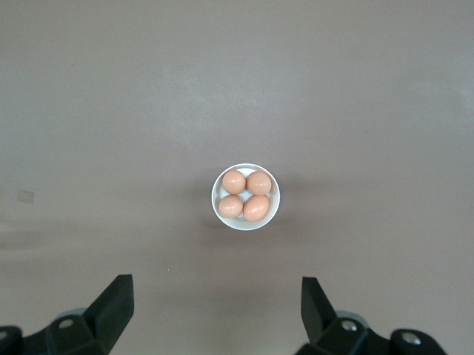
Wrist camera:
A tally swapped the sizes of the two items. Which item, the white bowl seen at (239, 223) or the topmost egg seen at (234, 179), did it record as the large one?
the topmost egg
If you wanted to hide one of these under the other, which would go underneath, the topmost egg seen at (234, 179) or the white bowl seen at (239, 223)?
the topmost egg
